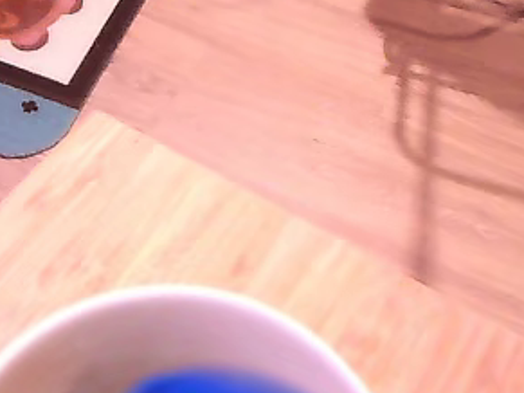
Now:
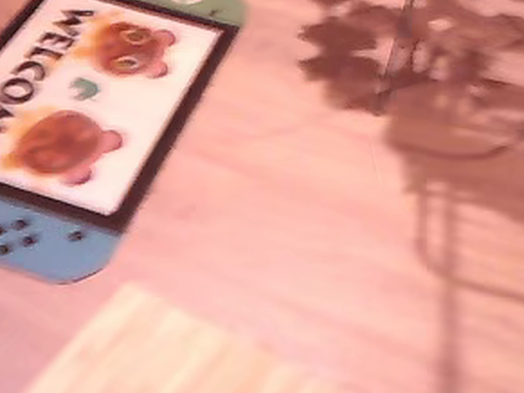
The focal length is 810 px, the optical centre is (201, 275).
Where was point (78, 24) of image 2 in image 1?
out of view
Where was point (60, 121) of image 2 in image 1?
out of view
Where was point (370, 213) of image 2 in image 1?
[347, 94]
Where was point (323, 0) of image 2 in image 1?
out of view
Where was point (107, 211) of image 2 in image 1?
[63, 80]
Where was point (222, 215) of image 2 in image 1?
[189, 90]
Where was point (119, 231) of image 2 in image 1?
[76, 103]
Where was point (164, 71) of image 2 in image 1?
out of view
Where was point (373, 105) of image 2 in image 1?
out of view
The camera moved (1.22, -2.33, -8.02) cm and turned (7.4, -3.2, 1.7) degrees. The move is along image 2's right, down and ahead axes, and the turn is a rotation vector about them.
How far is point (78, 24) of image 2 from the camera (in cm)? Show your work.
Match in image 1: out of view, so can't triangulate
Depth: about 167.2 cm
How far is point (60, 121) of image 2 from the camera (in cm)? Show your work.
Match in image 1: out of view, so can't triangulate
Depth: about 148.9 cm
